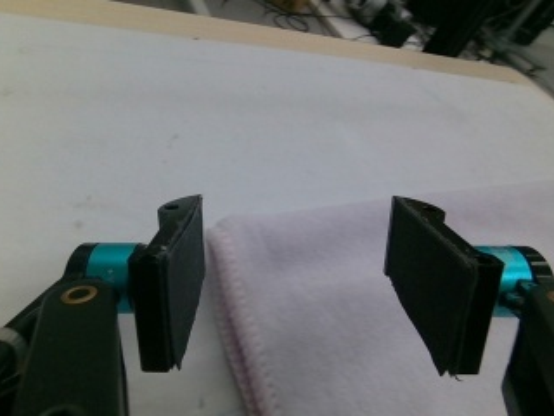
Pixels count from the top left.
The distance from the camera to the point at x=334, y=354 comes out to 5 in.
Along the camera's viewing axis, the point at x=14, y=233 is 5 in out.
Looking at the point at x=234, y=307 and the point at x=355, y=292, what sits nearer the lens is the point at x=234, y=307.
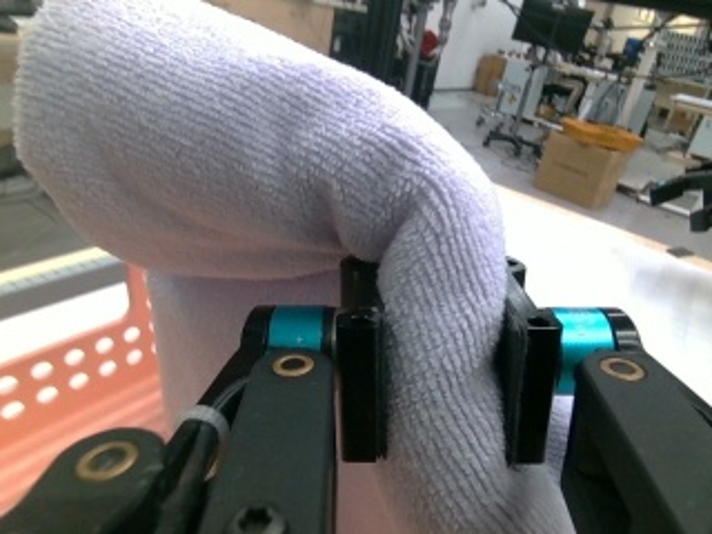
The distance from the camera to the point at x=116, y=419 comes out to 11 in.
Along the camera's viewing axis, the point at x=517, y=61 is 166 in out.
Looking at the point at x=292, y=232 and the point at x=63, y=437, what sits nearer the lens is the point at x=292, y=232.
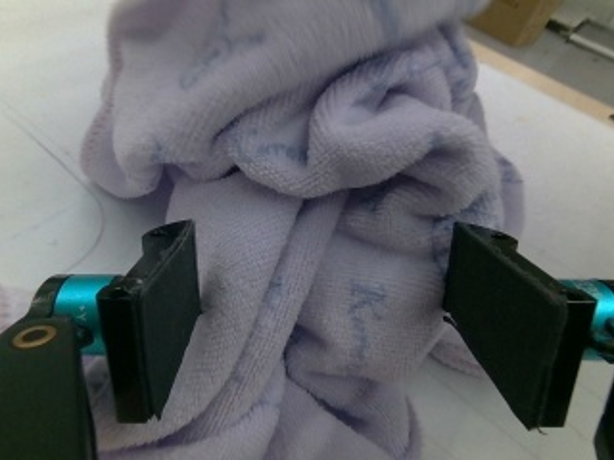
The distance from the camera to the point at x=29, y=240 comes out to 6 in.
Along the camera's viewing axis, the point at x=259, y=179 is 4 in out.
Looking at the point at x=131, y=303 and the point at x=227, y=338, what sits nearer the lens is the point at x=131, y=303.
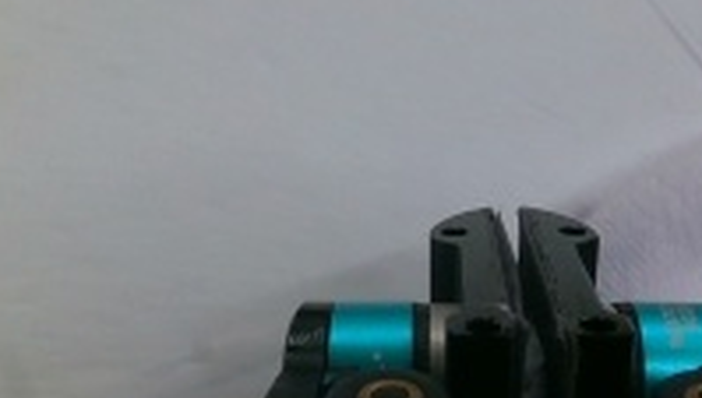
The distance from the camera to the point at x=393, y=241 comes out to 5 in.
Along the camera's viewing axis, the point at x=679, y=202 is 6 in out.
